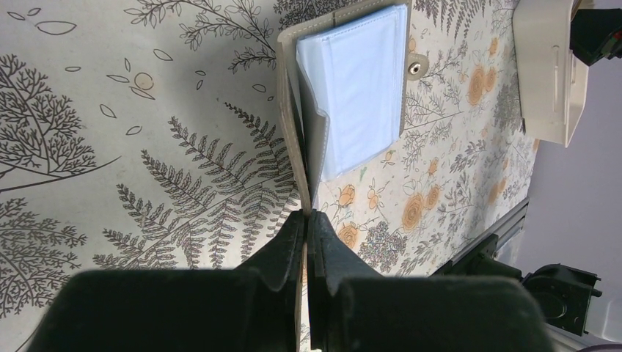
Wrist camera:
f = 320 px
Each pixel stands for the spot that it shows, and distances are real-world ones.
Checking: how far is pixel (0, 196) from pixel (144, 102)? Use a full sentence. The distance of pixel (0, 196) from pixel (144, 102) is about 2.4 inches.
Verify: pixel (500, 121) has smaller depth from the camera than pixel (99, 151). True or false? false
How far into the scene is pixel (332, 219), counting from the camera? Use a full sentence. The distance from the camera to pixel (332, 219) is 9.6 inches.
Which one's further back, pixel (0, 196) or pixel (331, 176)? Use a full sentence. Between pixel (331, 176) and pixel (0, 196), the one that lies farther from the camera is pixel (331, 176).
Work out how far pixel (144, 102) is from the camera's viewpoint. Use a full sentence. The camera sees pixel (144, 102) at a depth of 5.3 inches.
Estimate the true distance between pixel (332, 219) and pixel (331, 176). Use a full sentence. The Euclidean distance from pixel (332, 219) to pixel (331, 176) measures 2.0 inches.
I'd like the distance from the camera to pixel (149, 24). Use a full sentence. By my estimate, pixel (149, 24) is 5.1 inches from the camera.
